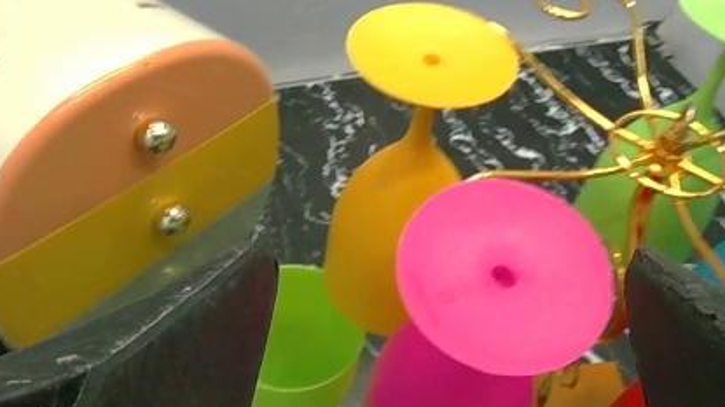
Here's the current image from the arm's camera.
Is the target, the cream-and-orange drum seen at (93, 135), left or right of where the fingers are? left
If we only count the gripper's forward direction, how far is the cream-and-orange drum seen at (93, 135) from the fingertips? 17.5 centimetres
